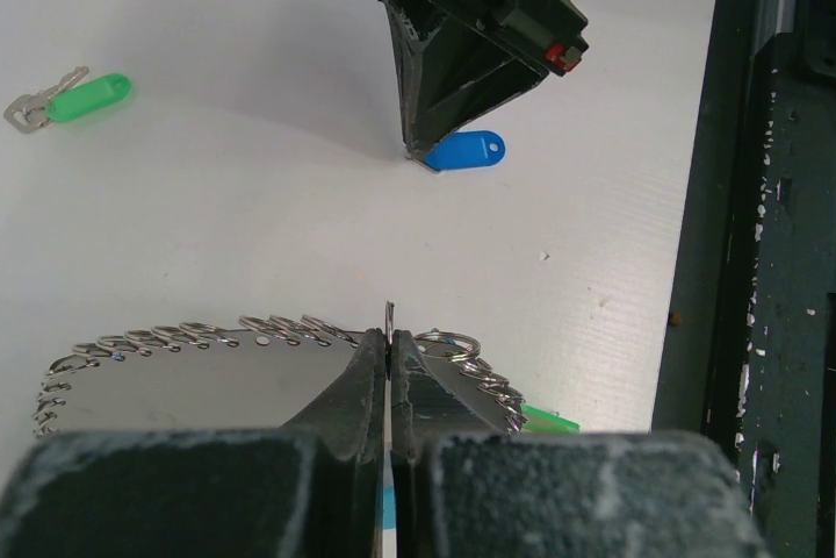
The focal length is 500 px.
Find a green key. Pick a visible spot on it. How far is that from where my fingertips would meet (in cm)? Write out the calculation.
Where the fingertips would meet: pixel (389, 341), depth ≈ 14.9 cm
Green key: pixel (103, 92), depth ≈ 28.7 cm
Ahead = object depth − fingertip depth = 28.7 − 14.9 = 13.8 cm
Right of the fingertips ≈ -16.7 cm
Down from the fingertips ≈ -12.8 cm
Straight-line distance = √(ahead² + right² + down²) = √(13.8² + (-16.7)² + (-12.8)²) = 25.2 cm
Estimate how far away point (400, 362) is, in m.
0.11
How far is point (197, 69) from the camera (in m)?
0.30
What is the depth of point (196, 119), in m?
0.29
